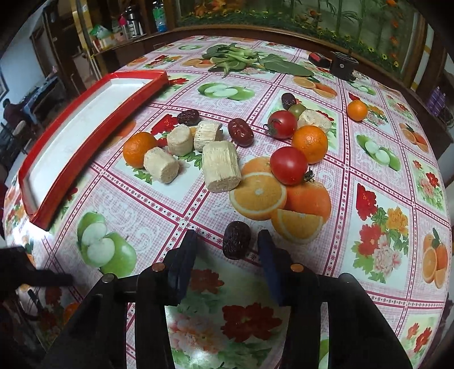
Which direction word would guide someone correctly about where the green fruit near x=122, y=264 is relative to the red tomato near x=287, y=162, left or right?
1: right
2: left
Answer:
2
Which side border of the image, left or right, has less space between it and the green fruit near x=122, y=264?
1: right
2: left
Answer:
2
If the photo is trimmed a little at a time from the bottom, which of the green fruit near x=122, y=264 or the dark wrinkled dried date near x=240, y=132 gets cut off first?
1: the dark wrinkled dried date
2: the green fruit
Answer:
2
